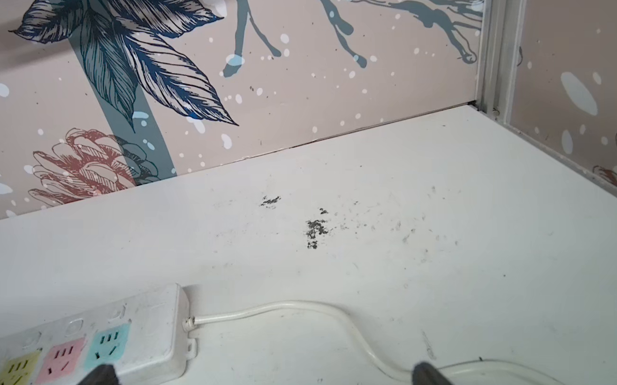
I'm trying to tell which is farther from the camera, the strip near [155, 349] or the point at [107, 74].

the point at [107, 74]

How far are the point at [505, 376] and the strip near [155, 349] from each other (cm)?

about 25.1 centimeters

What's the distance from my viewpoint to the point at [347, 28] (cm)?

about 52.3 centimeters

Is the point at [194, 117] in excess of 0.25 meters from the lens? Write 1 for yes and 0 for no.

1

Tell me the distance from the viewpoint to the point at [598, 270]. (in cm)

about 28.4 centimeters

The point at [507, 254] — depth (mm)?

about 310 millimeters

